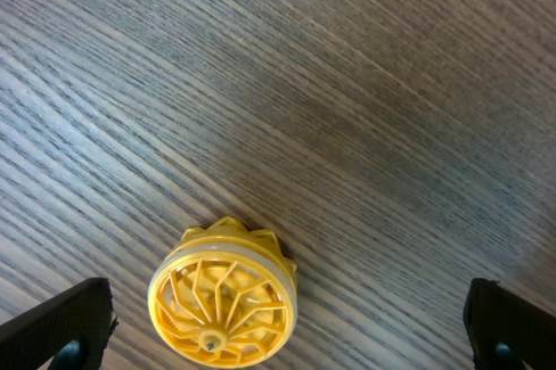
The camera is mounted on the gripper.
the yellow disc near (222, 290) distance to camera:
5 inches
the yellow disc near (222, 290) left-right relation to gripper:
left
